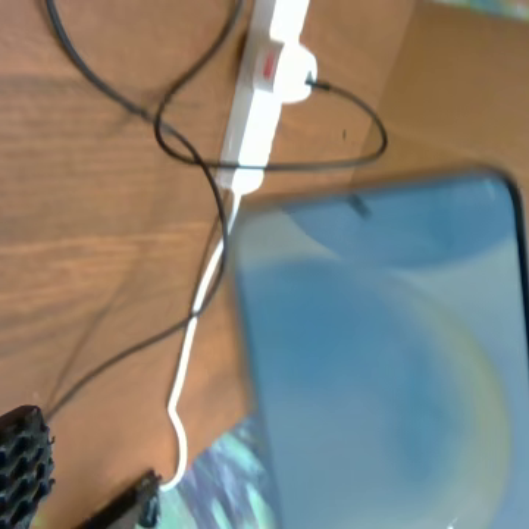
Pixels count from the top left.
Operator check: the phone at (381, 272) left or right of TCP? Right.
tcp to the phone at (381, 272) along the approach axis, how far About 3.8 cm.
